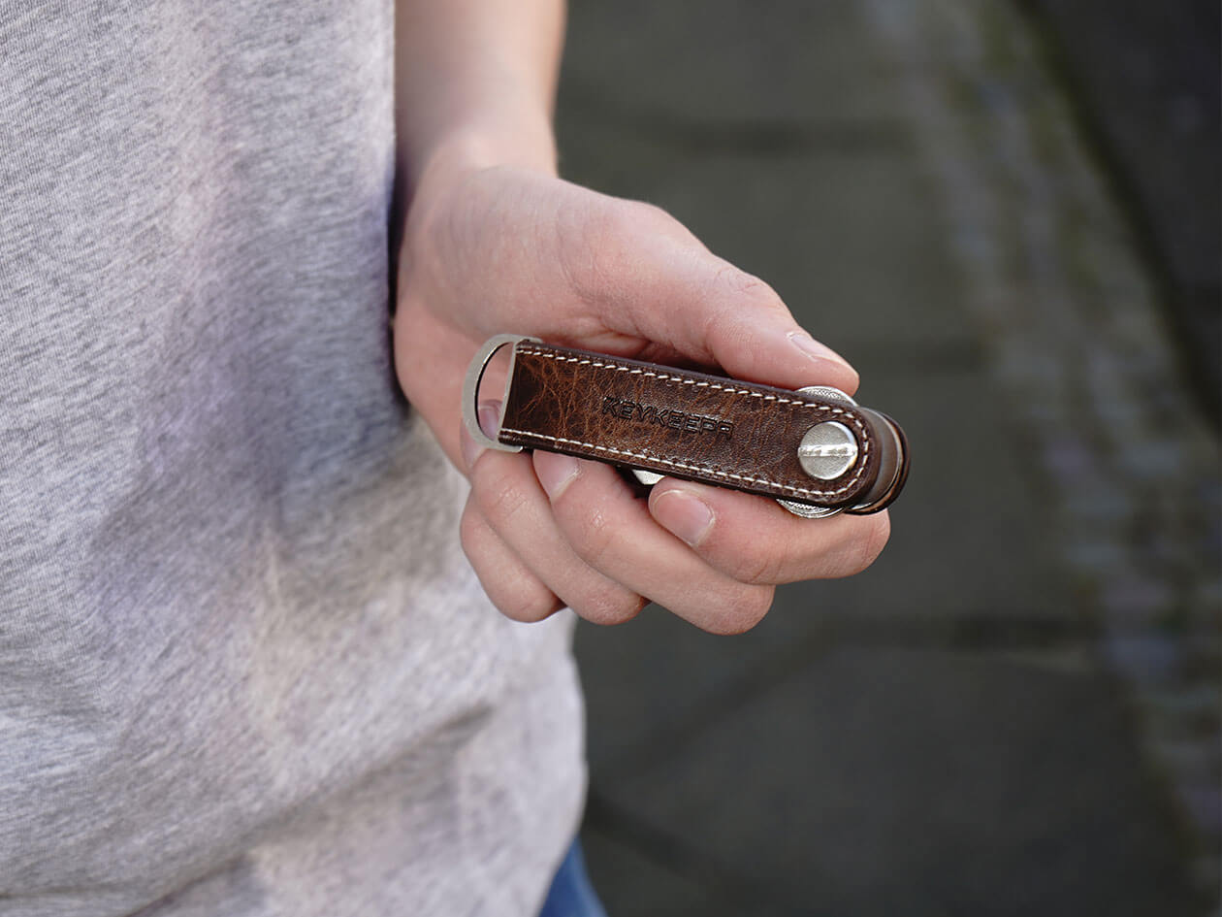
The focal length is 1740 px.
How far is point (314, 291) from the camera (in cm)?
39.6
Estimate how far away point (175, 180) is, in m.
0.358
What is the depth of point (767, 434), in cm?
35.9
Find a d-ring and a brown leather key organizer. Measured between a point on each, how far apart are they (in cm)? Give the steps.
D-ring: at (478, 379), depth ≈ 38.8 cm
Brown leather key organizer: at (696, 427), depth ≈ 36.4 cm
Gap in the image plane ≈ 4.9 cm
Depth gap = 38.8 - 36.4 = 2.4 cm
Straight-line distance = sqrt(gap in the image plane^2 + depth gap^2) = sqrt(4.9^2 + 2.4^2) = 5.5 cm
